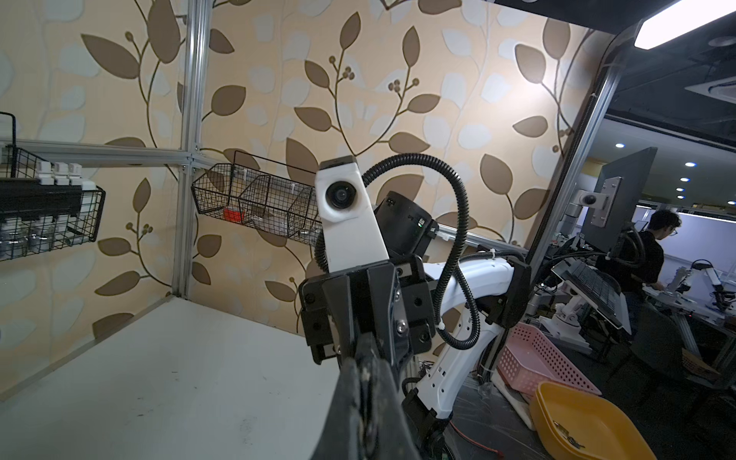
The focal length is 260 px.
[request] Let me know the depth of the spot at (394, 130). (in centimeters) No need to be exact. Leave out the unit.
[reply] 70
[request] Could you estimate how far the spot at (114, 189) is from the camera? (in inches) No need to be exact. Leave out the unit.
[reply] 23
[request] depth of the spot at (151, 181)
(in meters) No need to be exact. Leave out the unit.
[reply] 0.67
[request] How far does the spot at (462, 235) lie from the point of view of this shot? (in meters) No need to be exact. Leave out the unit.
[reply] 0.22
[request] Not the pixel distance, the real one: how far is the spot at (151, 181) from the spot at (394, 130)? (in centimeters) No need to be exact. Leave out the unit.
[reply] 66
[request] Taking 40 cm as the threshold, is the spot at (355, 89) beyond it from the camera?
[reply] Yes
